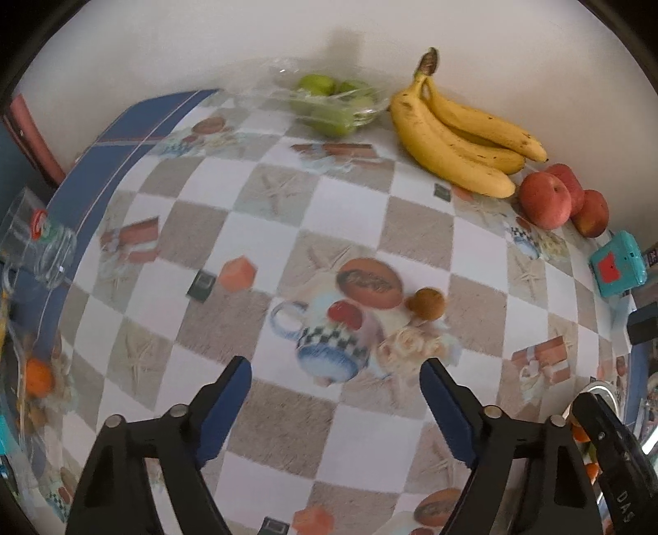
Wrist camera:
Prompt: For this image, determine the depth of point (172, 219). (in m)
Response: 0.201 meters.

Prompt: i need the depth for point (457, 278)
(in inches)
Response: 7.9 inches.

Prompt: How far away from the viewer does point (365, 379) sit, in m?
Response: 0.171 meters.

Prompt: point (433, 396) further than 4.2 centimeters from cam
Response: Yes.

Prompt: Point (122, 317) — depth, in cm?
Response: 16.9 centimeters.

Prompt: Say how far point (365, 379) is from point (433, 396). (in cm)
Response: 8.3 centimeters.

